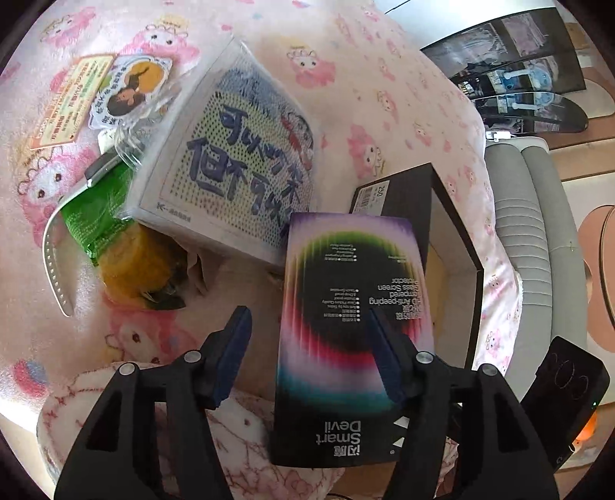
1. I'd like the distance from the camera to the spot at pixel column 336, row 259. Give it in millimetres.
164mm.
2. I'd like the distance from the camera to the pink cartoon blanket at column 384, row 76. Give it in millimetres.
415mm.
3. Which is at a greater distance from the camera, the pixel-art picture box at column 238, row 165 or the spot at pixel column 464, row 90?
The spot at pixel column 464, row 90.
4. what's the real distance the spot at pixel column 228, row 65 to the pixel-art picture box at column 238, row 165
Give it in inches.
3.5in.
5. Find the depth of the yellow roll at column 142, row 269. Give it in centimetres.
11.5cm.
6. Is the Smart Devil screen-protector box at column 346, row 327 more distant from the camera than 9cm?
Yep.
